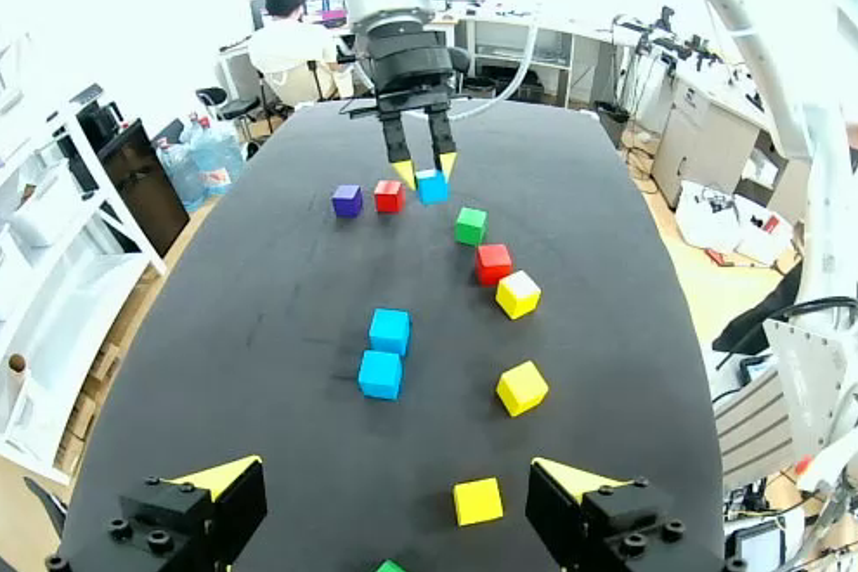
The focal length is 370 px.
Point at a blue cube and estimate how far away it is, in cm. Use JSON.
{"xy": [380, 373], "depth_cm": 30.4}
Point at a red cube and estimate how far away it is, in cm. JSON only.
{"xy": [491, 262], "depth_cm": 35.9}
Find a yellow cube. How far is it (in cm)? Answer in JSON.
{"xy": [519, 295], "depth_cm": 33.1}
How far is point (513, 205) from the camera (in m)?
0.452
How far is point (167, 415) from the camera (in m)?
0.326
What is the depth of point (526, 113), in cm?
62.5
